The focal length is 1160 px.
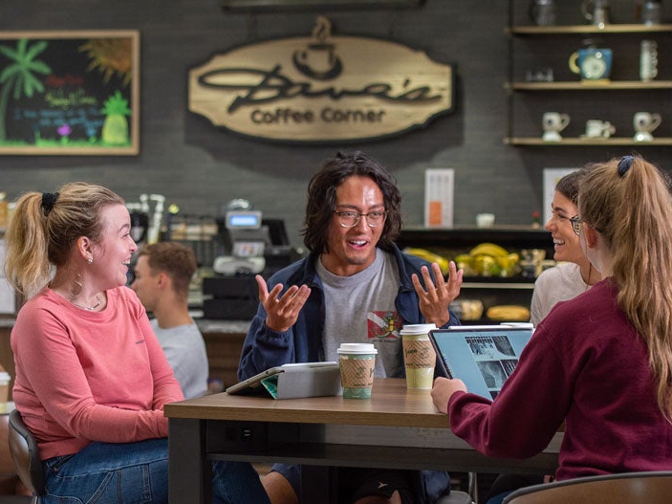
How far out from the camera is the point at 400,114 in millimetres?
7762

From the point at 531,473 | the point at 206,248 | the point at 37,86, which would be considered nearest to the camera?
the point at 531,473

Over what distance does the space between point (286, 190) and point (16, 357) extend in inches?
207

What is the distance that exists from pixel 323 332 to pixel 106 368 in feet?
2.21

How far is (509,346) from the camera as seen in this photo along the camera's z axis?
2613 mm

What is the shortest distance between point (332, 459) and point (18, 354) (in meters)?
0.82

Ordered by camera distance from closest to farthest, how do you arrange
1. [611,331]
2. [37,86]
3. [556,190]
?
[611,331]
[556,190]
[37,86]

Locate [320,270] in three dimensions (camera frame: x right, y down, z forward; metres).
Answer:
(-0.04, 0.05, 3.27)

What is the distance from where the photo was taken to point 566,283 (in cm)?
348

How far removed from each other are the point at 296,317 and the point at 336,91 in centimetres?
508

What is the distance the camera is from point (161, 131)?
820cm

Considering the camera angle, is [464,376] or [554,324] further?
[464,376]

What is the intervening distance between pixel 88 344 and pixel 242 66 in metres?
5.52

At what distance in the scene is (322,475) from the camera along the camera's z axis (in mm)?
2924

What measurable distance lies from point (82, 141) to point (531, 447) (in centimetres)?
667

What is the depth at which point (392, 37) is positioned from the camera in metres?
7.76

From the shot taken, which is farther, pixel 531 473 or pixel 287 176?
pixel 287 176

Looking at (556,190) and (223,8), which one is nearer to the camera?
(556,190)

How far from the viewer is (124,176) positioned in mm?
8267

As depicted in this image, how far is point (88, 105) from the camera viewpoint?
8302mm

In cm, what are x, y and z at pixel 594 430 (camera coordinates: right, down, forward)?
(46, 32, 203)

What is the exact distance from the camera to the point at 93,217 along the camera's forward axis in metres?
2.85

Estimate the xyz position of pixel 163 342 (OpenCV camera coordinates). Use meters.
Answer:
(-0.64, 0.34, 4.35)
